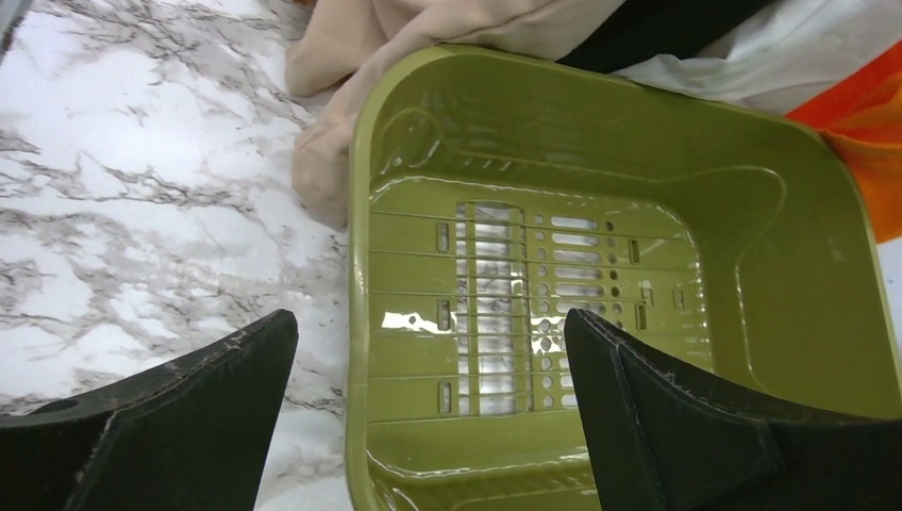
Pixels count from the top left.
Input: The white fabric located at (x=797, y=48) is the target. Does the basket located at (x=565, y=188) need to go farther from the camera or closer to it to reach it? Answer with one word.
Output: closer
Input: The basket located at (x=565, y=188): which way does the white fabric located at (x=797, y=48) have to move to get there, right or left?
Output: left
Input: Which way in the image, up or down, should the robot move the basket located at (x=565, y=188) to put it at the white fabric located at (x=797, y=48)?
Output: up
